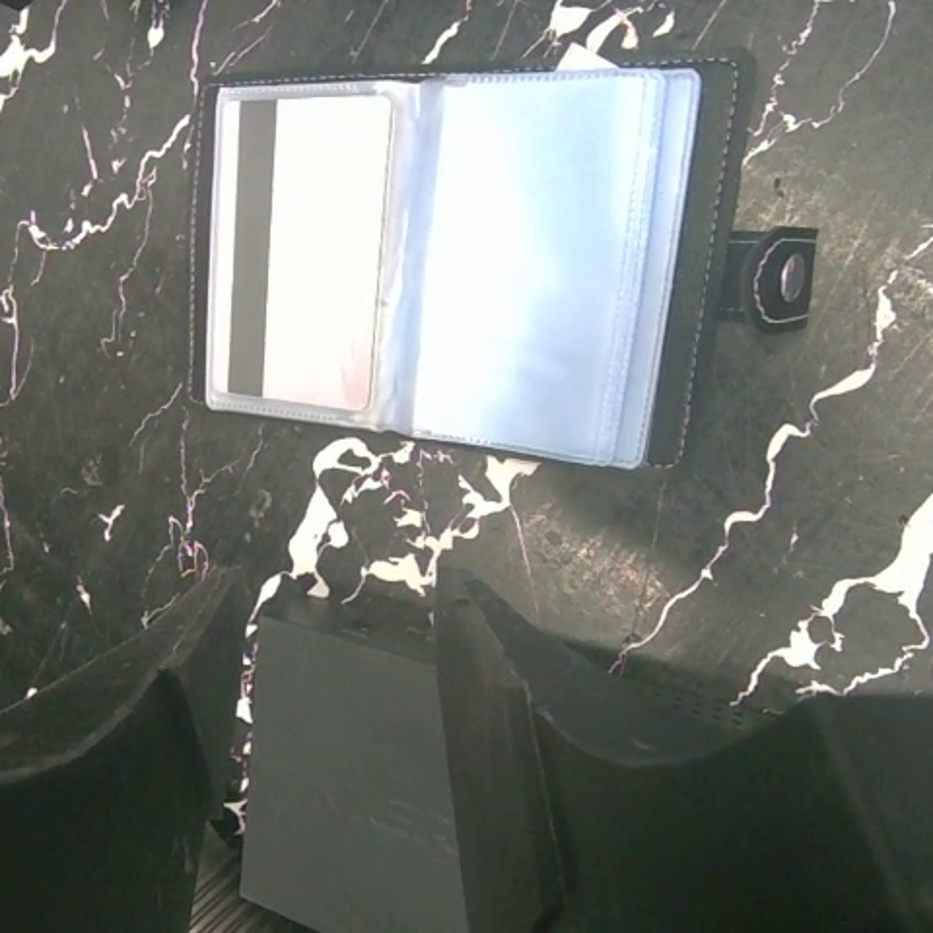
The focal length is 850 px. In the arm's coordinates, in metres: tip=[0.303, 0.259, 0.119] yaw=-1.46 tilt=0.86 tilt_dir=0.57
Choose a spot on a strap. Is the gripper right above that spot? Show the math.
Strap: at (768, 257)
Spot straight below the gripper: (502, 501)
Error right in the image: about 0.066 m
Error up in the image: about 0.059 m
Image right, in the arm's axes = (cos(yaw), sin(yaw)) = (cos(-1.46), sin(-1.46)) = (0.111, -0.994)
Image up, in the arm's axes = (-sin(yaw), cos(yaw)) = (0.994, 0.111)
Move = error right * image right + error up * image up = 0.066 * (0.111, -0.994) + 0.059 * (0.994, 0.111) = (0.066, -0.059) m
Target = tip + move = (0.303, 0.259) + (0.066, -0.059) = (0.369, 0.200) m
Length of the move = sqrt(0.066^2 + (-0.059)^2) = 0.089 m
Lined up (within 0.02 m)? 0.089 >= 0.02, so no
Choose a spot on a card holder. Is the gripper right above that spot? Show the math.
Card holder: at (465, 222)
Spot straight below the gripper: (502, 501)
Error right in the image: about -0.008 m
Error up in the image: about 0.075 m
Image right, in the arm's axes = (cos(yaw), sin(yaw)) = (cos(-1.46), sin(-1.46)) = (0.111, -0.994)
Image up, in the arm's axes = (-sin(yaw), cos(yaw)) = (0.994, 0.111)
Move = error right * image right + error up * image up = -0.008 * (0.111, -0.994) + 0.075 * (0.994, 0.111) = (0.074, 0.016) m
Target = tip + move = (0.303, 0.259) + (0.074, 0.016) = (0.377, 0.275) m
Length of the move = sqrt(0.074^2 + 0.016^2) = 0.076 m
Lined up (within 0.02 m)? 0.076 >= 0.02, so no
